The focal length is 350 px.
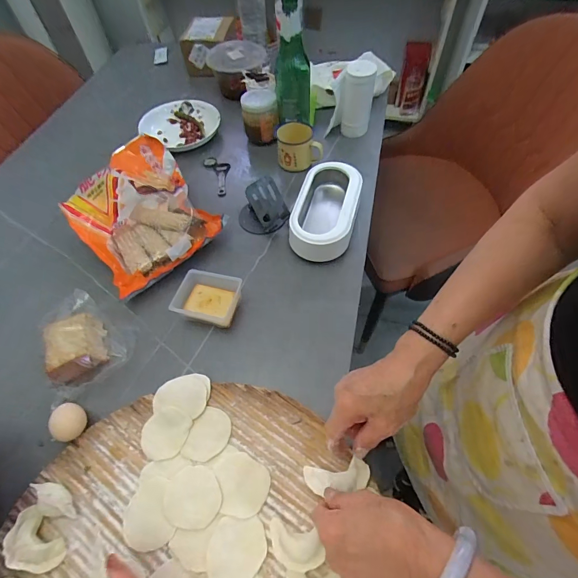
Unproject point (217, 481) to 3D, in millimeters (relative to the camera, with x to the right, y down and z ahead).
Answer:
(-80, 217, 390)

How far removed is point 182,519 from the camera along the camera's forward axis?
37.3 cm

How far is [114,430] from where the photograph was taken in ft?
1.415

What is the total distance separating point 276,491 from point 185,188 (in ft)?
1.611

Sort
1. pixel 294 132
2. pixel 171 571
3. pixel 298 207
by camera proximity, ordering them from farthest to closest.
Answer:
pixel 294 132 → pixel 298 207 → pixel 171 571

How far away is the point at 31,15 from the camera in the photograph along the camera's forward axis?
154.8 centimetres

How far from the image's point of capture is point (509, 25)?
1.323 meters

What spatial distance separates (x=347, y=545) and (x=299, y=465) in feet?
0.395

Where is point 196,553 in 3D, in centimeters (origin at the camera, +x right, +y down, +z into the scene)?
(-9.5, 27.2, 35.5)

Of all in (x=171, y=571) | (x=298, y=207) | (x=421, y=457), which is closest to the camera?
(x=171, y=571)

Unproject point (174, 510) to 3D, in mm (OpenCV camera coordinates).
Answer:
(-126, 242, 378)

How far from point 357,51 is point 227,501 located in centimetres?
217.6

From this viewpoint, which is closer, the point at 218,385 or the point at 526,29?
the point at 218,385

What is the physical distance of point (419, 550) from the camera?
266 millimetres

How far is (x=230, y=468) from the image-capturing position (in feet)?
1.303

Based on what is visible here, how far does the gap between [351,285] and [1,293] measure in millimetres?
605

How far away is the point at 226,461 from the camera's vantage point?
0.401 m

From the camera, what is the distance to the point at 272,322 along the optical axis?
1.732 ft

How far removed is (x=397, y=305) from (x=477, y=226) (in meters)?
0.409

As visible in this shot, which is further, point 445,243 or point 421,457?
point 445,243

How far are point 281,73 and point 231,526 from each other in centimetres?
71.0

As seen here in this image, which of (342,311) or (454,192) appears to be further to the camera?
(454,192)

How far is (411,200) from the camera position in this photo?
1.015 metres
